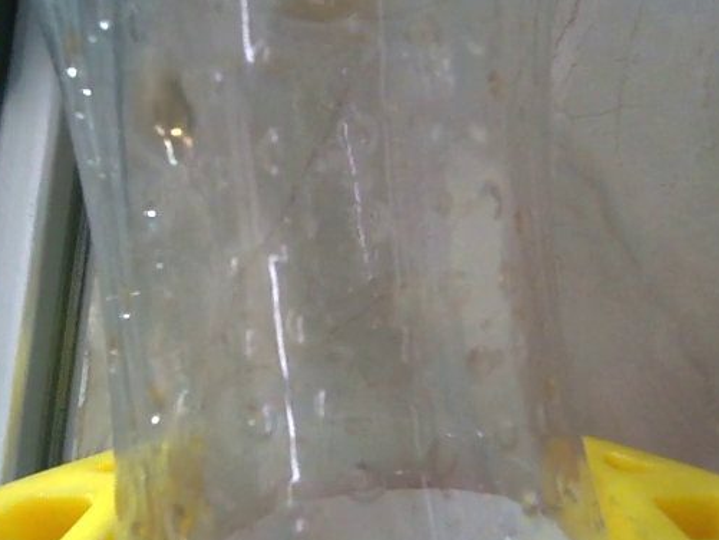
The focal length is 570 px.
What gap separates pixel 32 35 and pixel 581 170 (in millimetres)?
105

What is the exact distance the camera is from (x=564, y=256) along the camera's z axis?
0.11 metres

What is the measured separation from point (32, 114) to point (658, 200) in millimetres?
119

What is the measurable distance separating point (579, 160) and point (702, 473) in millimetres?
58

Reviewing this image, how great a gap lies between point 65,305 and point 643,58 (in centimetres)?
11.9

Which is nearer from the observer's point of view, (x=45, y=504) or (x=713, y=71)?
(x=45, y=504)

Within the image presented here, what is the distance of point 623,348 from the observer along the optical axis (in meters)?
0.11

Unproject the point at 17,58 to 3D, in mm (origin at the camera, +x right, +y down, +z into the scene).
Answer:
(-63, -39, 102)

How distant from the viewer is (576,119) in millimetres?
107

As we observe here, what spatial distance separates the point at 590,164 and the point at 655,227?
0.02 m

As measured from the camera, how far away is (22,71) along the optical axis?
0.10 m

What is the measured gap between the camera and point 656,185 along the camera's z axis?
0.11 m

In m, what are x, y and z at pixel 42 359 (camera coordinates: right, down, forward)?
(-0.058, 0.016, 0.104)

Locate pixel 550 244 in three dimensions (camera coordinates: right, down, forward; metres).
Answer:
(0.036, -0.005, 0.107)

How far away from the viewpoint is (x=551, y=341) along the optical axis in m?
0.11

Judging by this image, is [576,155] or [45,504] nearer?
[45,504]

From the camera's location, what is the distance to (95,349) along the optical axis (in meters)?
0.10

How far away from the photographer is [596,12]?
10.6 centimetres

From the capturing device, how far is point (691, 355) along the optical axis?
110 mm

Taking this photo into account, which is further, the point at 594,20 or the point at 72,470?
the point at 594,20
